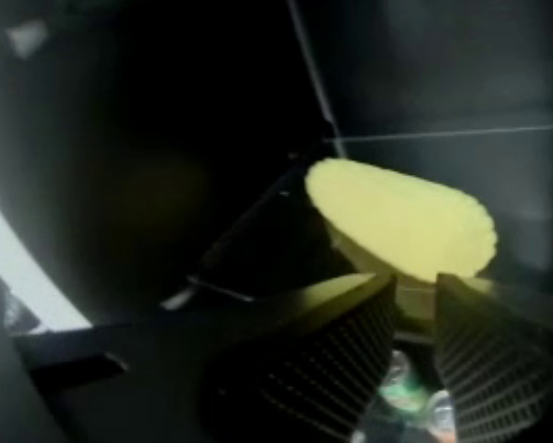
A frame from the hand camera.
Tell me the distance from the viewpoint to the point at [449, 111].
~26.6 cm
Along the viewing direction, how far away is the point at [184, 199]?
~27.5 cm
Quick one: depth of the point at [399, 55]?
~26.3 cm
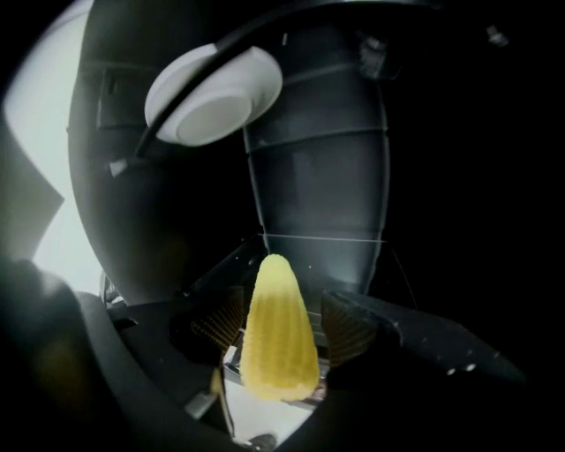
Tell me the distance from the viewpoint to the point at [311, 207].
~27.6 cm
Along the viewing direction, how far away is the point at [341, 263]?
~28.8 cm
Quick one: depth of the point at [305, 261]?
~32.7 cm
